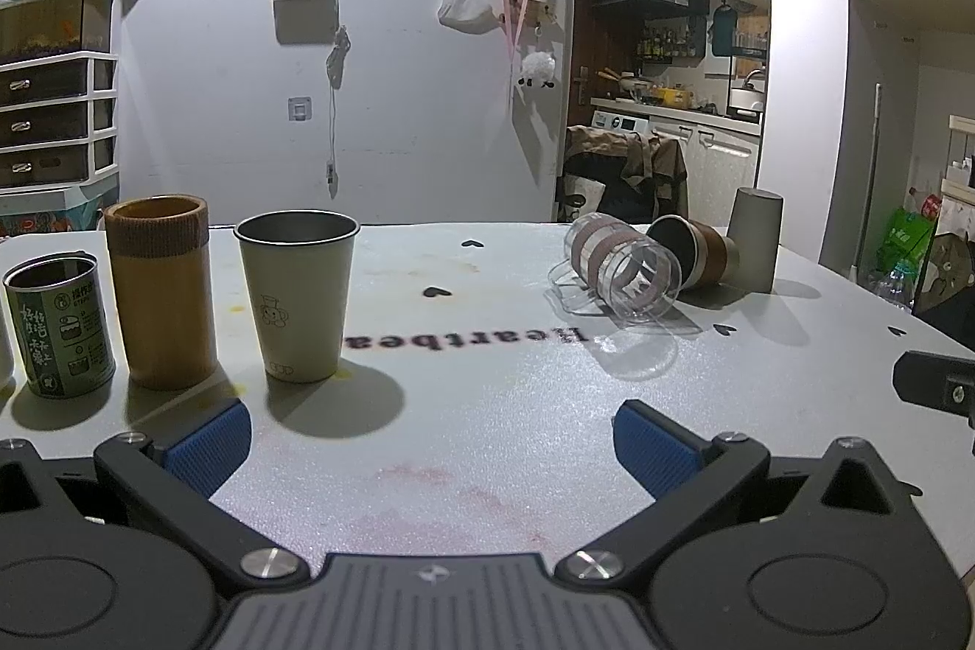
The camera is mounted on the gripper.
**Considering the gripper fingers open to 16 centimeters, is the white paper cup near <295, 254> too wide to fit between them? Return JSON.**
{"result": false}

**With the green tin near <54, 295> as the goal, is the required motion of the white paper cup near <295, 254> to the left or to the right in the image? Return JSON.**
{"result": "left"}

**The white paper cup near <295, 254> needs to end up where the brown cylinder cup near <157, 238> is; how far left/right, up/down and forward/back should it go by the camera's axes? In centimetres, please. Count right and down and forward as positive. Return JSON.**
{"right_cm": -8.2, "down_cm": -1.0, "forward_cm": -1.7}

